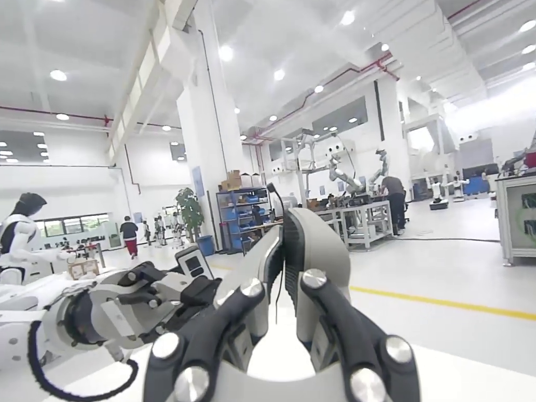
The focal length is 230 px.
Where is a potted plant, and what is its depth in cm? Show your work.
Location: (187, 200)
Edge pixels: (183, 189), (199, 235)
Size in the image = sqrt((199 - 183)^2 + (235 - 189)^2) = 49 px
Physical size ≈ 106.6 cm
Depth = focal length * physical size / size in the image = 230 * 106.6 / 49 = 500.4 cm
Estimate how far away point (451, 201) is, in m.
6.671
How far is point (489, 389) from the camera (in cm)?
37.2
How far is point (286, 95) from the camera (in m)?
6.773
